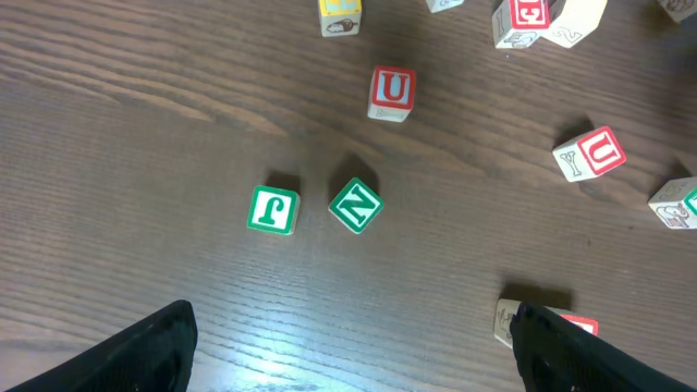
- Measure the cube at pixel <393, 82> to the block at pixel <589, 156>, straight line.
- about 15.5 centimetres
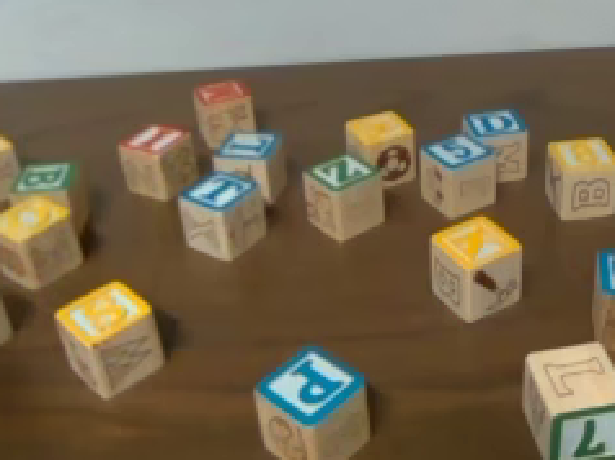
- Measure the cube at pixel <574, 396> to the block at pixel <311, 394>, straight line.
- about 9.2 centimetres
